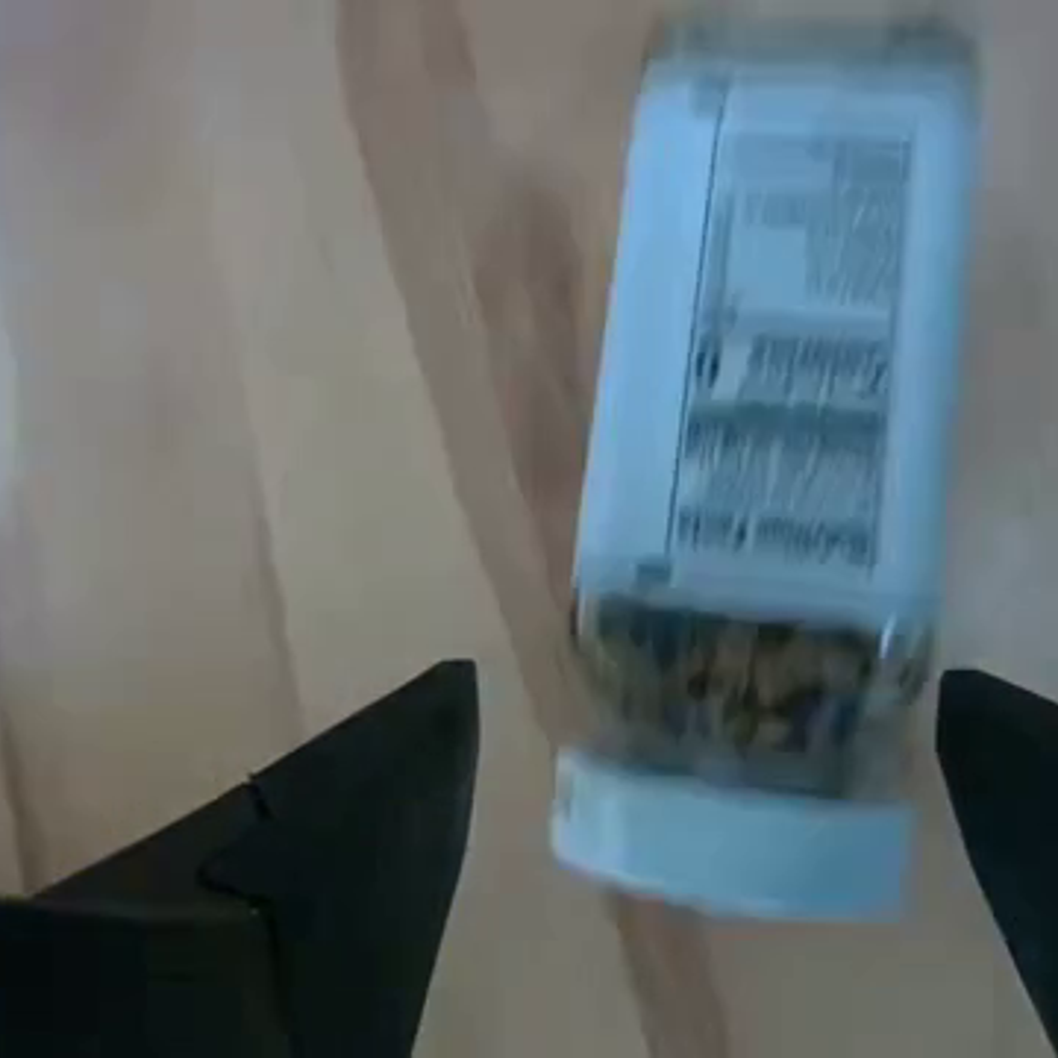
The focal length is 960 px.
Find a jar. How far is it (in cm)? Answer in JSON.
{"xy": [783, 327], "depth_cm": 10.8}
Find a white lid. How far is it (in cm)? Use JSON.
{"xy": [756, 853], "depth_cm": 10.1}
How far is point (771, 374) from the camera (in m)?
0.108
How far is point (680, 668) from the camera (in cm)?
10.6
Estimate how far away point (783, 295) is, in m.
0.109
